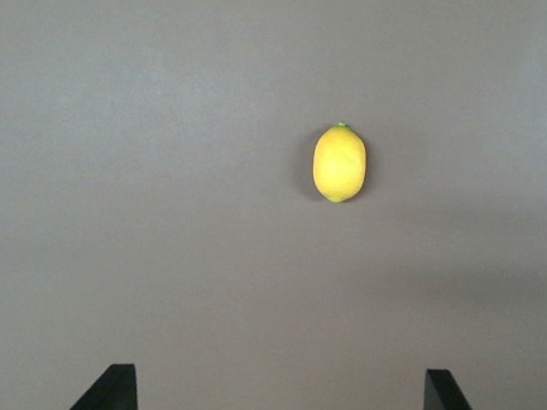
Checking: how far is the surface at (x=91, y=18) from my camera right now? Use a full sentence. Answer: The camera is separated from the surface at (x=91, y=18) by 61.6 centimeters.
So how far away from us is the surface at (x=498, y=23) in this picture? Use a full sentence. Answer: Measured from the camera, the surface at (x=498, y=23) is 57.0 centimeters away.
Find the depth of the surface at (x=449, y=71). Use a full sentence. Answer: From the viewpoint of this photo, the surface at (x=449, y=71) is 58.2 centimeters away.
